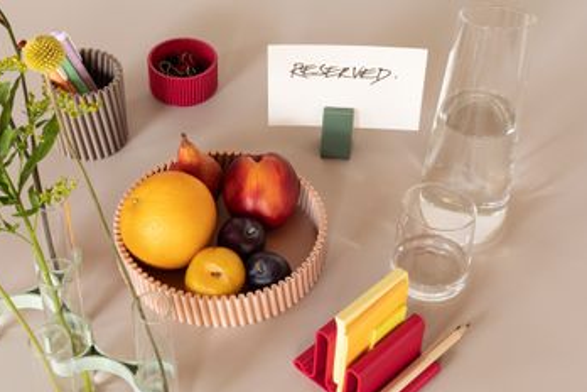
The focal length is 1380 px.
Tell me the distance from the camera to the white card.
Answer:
1.30 metres
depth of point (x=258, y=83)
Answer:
1.44 metres
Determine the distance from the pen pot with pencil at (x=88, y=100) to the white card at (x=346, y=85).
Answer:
0.25 metres
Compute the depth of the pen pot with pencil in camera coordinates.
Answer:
1.32 metres
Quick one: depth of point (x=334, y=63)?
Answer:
1.29 metres
